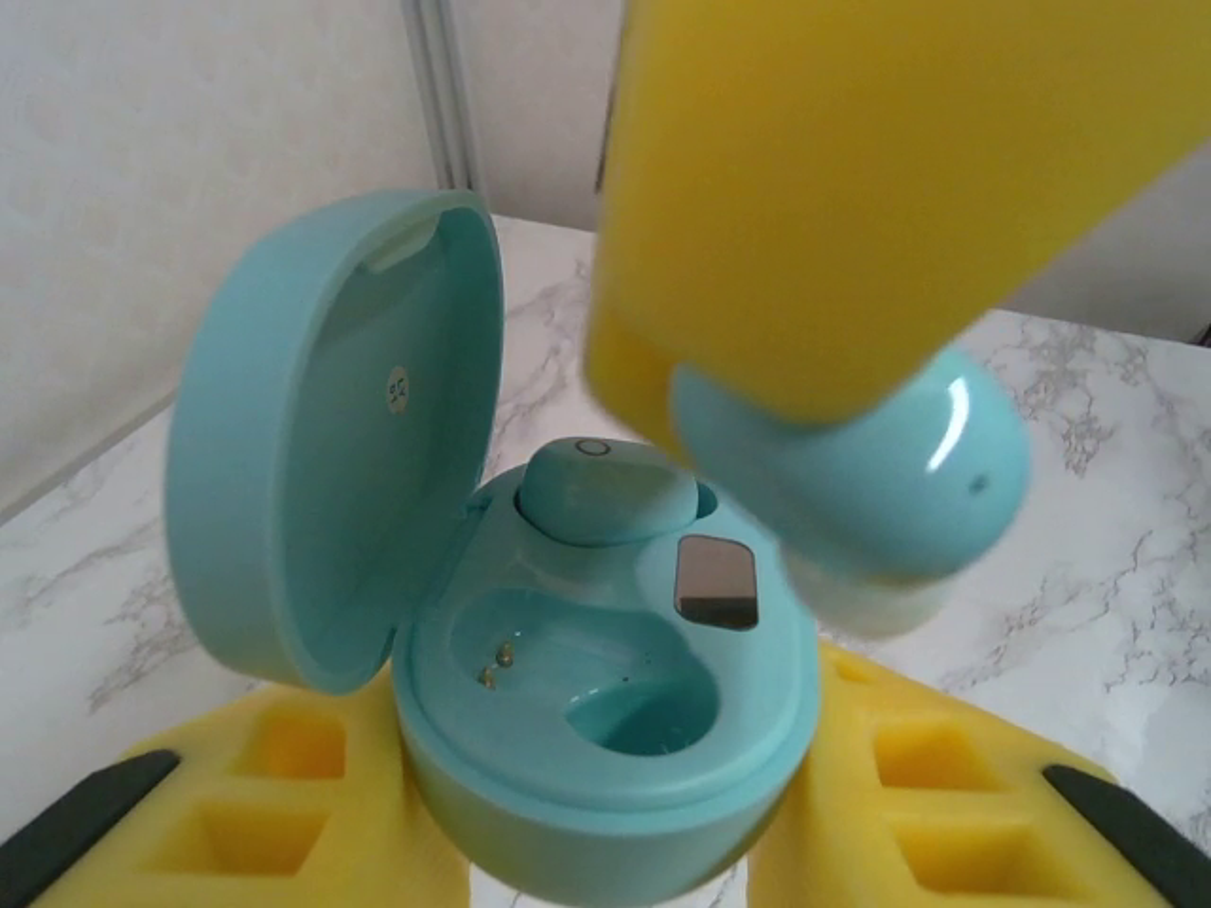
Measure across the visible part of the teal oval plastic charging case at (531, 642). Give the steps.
Real size ≈ 5.7 cm
Endpoints: (223, 285), (725, 866)
Size in pixels = √((725 − 223)² + (866 − 285)²) = 768 px
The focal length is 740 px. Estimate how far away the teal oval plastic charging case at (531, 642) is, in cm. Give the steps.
Distance from the camera = focal length × real size / size in pixels = 740 × 5.7 / 768 = 5.5 cm
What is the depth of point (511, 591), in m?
0.073
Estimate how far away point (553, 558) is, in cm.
7.8
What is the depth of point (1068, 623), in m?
0.376
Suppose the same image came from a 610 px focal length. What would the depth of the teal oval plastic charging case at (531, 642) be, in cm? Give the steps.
Distance from the camera = focal length × real size / size in pixels = 610 × 5.7 / 768 = 4.5 cm
